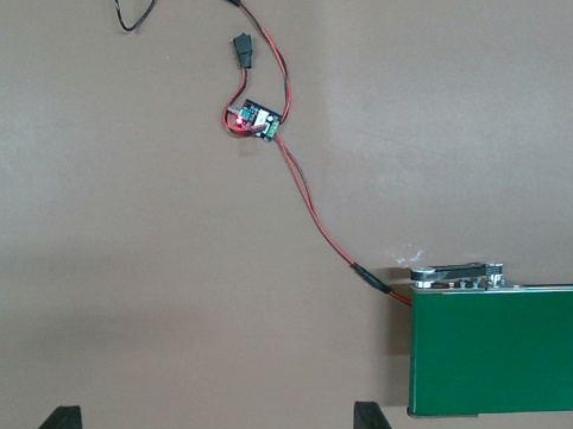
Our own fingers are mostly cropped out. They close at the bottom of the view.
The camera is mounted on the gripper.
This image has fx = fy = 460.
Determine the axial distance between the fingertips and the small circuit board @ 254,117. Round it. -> I'd say 41 cm.
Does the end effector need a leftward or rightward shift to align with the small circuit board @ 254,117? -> right
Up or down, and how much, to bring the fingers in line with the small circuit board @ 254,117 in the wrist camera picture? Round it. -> It's 18 cm up.
